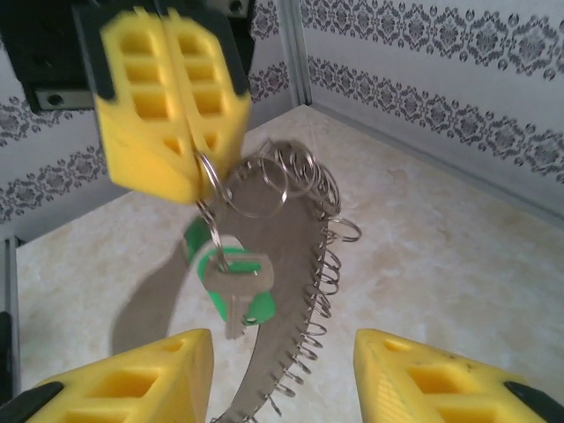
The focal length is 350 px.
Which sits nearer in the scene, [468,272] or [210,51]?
[210,51]

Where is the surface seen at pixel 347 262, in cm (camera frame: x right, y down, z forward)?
(9.4, 6.8, 49.9)

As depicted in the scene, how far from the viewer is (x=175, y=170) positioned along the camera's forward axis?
4.18 inches

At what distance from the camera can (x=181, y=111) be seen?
0.111m

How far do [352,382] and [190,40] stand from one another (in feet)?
1.227

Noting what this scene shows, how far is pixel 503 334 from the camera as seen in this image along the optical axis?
0.386m

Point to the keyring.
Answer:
(252,282)

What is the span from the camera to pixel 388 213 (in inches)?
21.79

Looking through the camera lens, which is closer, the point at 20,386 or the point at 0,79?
the point at 20,386

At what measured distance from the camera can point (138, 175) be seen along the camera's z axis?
114 mm

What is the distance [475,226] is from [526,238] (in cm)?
6.4

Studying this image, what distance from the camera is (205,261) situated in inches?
4.60

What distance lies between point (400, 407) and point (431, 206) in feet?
1.751

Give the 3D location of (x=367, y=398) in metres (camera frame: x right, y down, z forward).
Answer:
(0.020, 0.044, 0.083)

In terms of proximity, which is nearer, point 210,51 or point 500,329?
point 210,51

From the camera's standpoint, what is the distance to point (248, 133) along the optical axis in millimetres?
826

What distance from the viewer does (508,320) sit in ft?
1.301

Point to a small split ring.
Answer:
[210,176]

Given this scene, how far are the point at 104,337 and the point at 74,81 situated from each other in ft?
1.437
